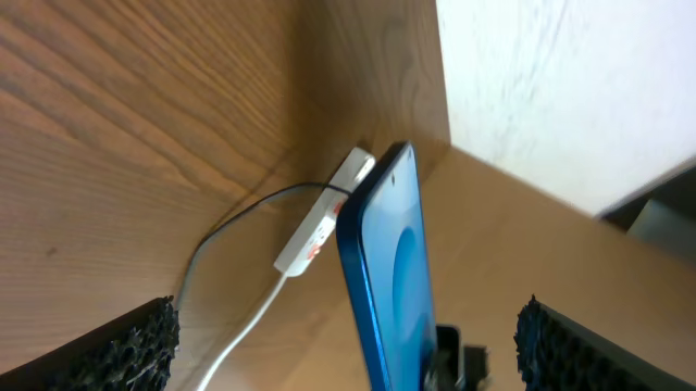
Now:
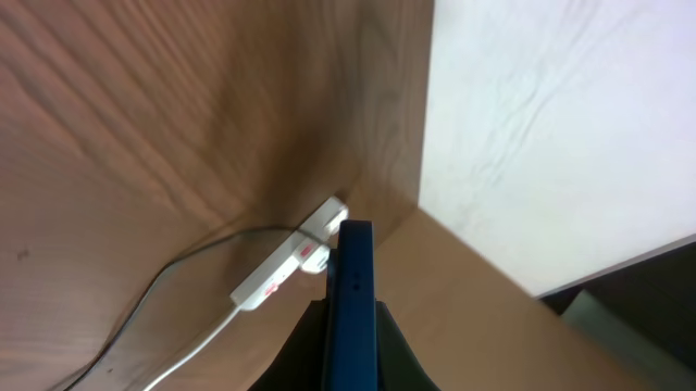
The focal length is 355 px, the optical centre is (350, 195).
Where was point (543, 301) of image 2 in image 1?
[606, 220]
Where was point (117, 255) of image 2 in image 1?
[147, 240]
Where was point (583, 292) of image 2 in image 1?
[650, 202]
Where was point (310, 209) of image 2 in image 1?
[336, 163]
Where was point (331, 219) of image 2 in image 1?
[358, 171]
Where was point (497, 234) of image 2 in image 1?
[541, 155]
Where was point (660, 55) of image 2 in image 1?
out of view
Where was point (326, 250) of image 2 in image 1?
hidden
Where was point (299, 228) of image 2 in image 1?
[329, 184]
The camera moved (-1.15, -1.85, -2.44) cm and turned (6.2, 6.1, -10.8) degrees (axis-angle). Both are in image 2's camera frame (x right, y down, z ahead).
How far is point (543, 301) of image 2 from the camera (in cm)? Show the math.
Match in image 1: (606, 220)
Lens distortion: small
Without the rotation = (606, 220) rotated by (-6.2, -6.1, 10.8) degrees = (545, 298)
Parallax in y = 298 - 301 = -3 px, too small to triangulate
Depth: about 80.3 cm
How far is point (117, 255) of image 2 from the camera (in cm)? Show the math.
Match in image 1: (147, 240)
Lens distortion: small
Without the rotation = (147, 240) rotated by (-6.2, -6.1, 10.8) degrees = (81, 238)
Parallax in x = 81 - 117 = -36 px
Pixels from centre = 81 - 350 = -269 px
Depth = (focal length * move right - pixels from centre * move ahead) / parallax = (355 * (-1.15) - (-269) * (-2.44)) / (-36) = (-408.25 - 656.36) / (-36) = -1064.61 / (-36) = 29.6 cm
